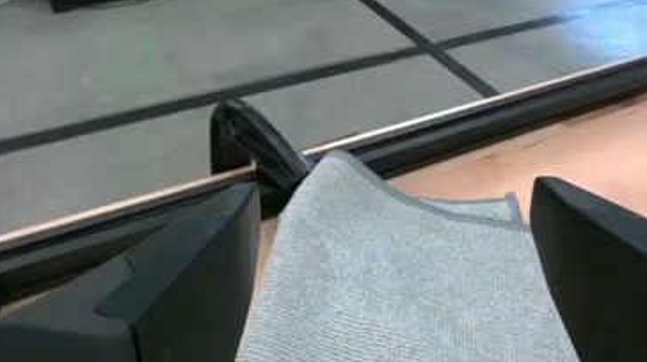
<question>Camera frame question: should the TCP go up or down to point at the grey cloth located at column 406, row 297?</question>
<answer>Down in the wrist-cam view.</answer>
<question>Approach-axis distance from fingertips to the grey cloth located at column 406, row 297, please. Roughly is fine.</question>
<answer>About 0.11m along the axis.</answer>
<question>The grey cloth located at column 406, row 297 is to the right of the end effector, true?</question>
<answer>yes</answer>
